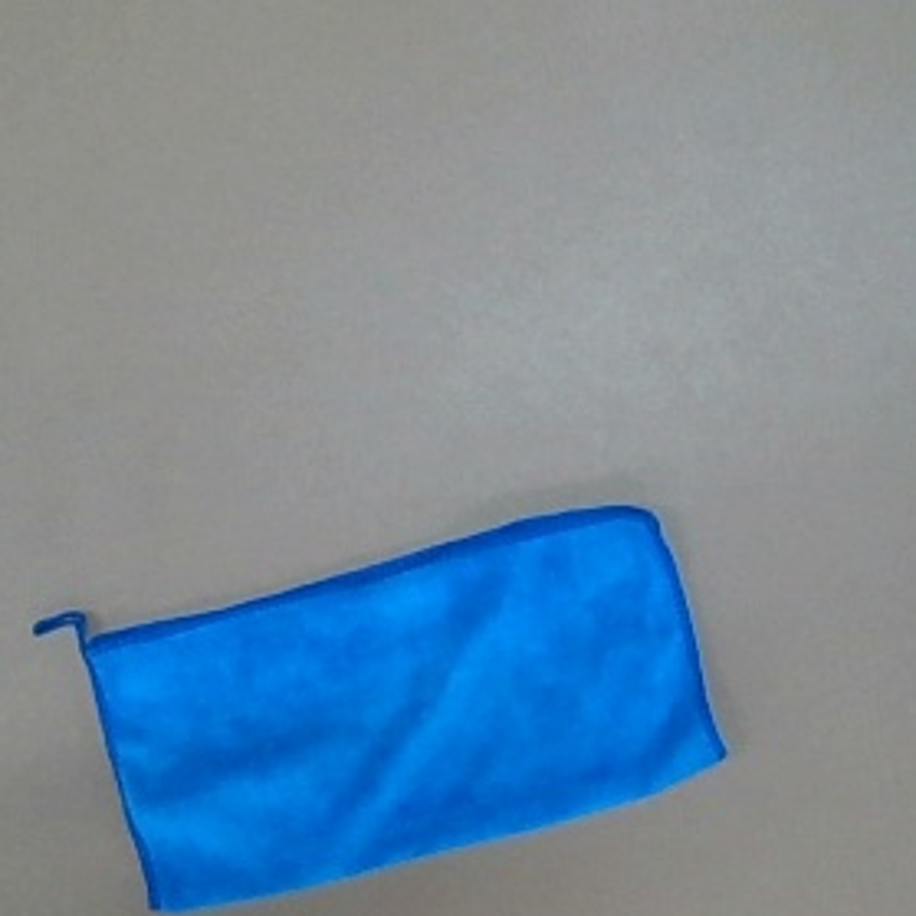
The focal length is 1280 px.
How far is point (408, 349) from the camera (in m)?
0.619
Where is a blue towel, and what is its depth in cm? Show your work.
Location: (484, 687)
Opposite edges: (112, 766), (694, 647)
Size in pixels = sqrt((694 - 112)^2 + (766 - 647)^2) = 594 px
Real size ≈ 29.7 cm
Distance = focal length * real size / size in pixels = 1280 * 29.7 / 594 = 64.0 cm
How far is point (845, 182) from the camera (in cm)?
61.4
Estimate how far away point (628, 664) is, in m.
0.637
